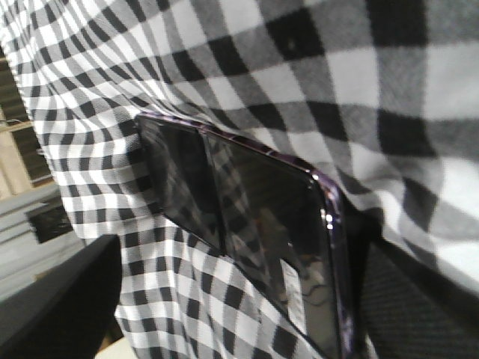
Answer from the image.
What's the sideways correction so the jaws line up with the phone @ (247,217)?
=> 3 millimeters to the right
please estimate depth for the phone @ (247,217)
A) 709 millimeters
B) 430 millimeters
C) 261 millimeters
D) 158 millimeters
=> D)
